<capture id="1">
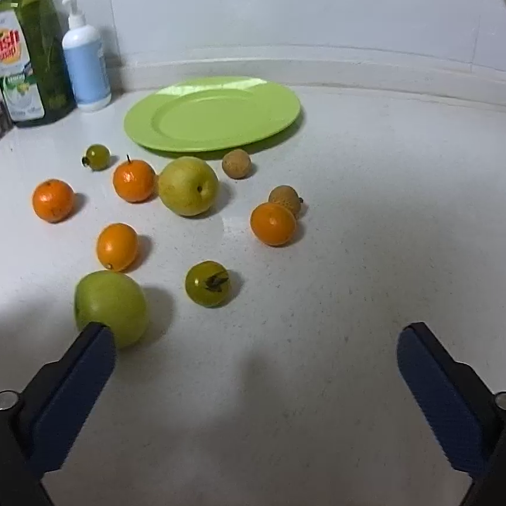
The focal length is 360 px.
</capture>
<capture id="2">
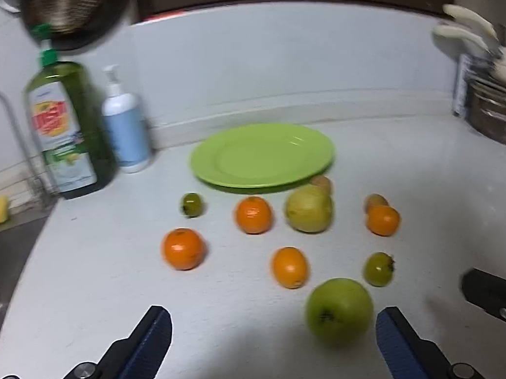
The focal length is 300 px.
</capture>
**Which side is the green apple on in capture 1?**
left

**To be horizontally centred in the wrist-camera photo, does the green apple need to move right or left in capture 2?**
left

